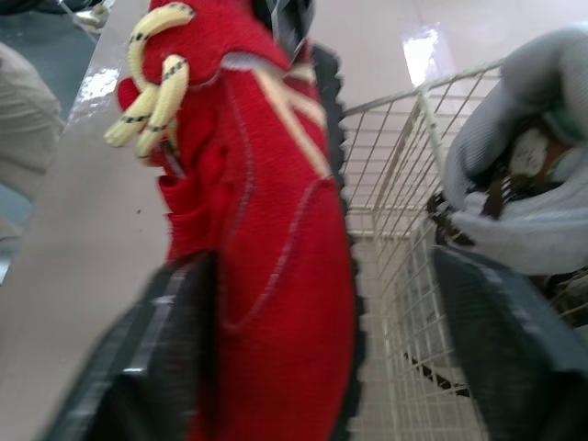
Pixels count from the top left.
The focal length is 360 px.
Question: Please report the distance between the lens and the surface at x=230, y=357.
Options: 1.5 inches | 3.2 inches
Answer: 3.2 inches

Question: The surface at x=182, y=129 nearer to the lens than the surface at x=101, y=217?
Options: Yes | No
Answer: Yes

Question: At what distance from the camera does the surface at x=276, y=326 appear?
Options: 1.6 inches | 0.9 inches | 3.1 inches | 0.5 inches
Answer: 3.1 inches

Question: How far away does the surface at x=223, y=259 sit from the point where this was shot?
Options: 3.5 inches | 6.6 inches
Answer: 3.5 inches

Question: Depth estimate for the surface at x=120, y=19, please.
Options: 15.9 inches | 23.7 inches
Answer: 15.9 inches

Question: is the surface at x=324, y=406 further away than 5 inches from cam
Options: Yes | No
Answer: No

Question: From the surface at x=223, y=259, how far is the surface at x=324, y=406?
Options: 1.6 inches | 2.5 inches
Answer: 1.6 inches

